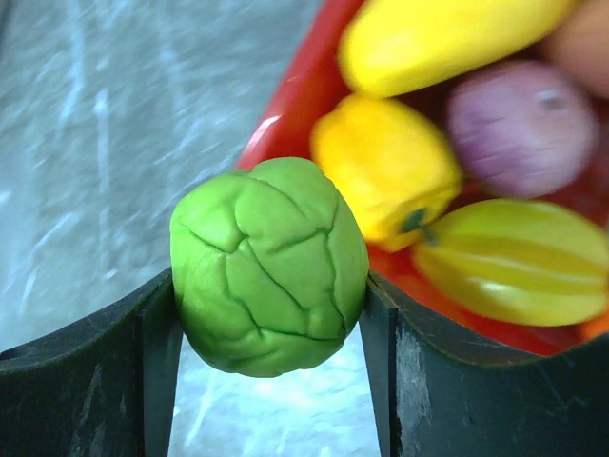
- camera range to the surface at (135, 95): 37.0 centimetres.
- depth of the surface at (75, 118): 40.0 centimetres.
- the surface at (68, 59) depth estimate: 40.1 centimetres.
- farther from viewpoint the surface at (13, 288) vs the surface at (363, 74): The surface at (13, 288).
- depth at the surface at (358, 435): 30.5 centimetres.
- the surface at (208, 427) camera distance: 35.6 centimetres.
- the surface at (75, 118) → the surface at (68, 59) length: 6.0 centimetres.
